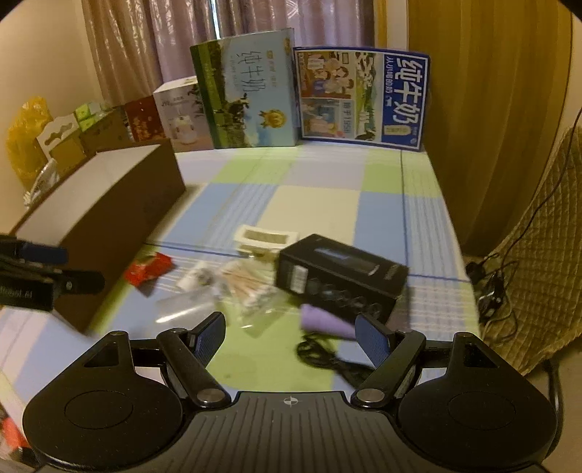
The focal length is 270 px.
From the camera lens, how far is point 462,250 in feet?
2.728

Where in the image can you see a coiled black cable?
[327,358]

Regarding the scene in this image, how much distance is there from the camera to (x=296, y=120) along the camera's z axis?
559mm

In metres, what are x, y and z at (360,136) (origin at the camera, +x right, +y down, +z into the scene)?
(0.156, -0.260, 0.558)

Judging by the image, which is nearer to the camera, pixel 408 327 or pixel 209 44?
pixel 408 327

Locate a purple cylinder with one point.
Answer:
(325, 321)

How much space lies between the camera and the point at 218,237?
0.404 meters

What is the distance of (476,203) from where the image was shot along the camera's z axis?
0.698m

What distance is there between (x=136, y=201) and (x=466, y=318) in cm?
49.5

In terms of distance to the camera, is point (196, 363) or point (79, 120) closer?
point (196, 363)

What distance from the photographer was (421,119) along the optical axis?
1.574 feet

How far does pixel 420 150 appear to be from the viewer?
542 millimetres

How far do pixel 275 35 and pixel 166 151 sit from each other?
305 mm

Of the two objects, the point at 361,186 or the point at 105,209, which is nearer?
the point at 105,209

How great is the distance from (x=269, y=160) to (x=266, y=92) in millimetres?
150

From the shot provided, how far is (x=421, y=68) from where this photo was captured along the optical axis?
1.317 ft

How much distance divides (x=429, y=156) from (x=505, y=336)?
1.723ft

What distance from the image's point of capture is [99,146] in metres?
1.038

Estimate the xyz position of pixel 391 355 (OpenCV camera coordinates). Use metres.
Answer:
(0.031, 0.032, 0.076)
